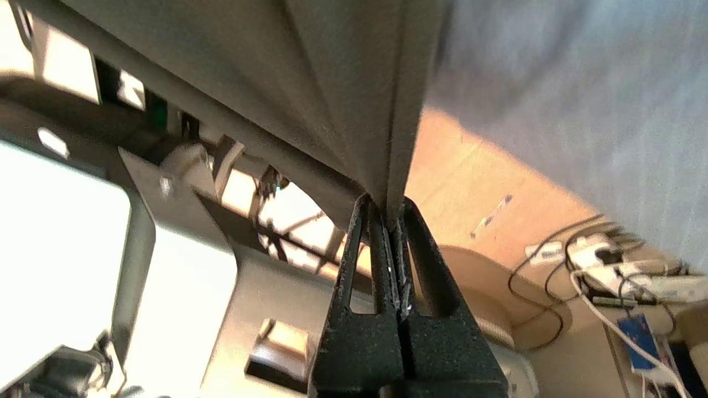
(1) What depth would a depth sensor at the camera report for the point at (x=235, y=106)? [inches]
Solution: Close to 8.3 inches.
